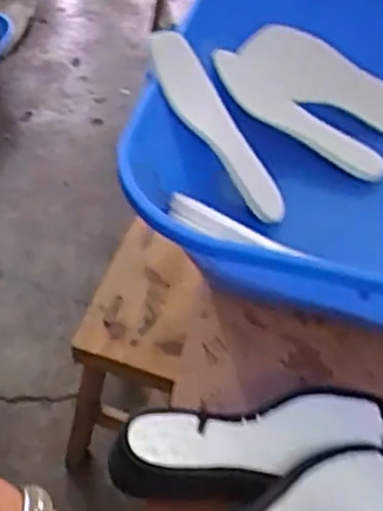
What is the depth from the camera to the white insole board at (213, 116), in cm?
77.3
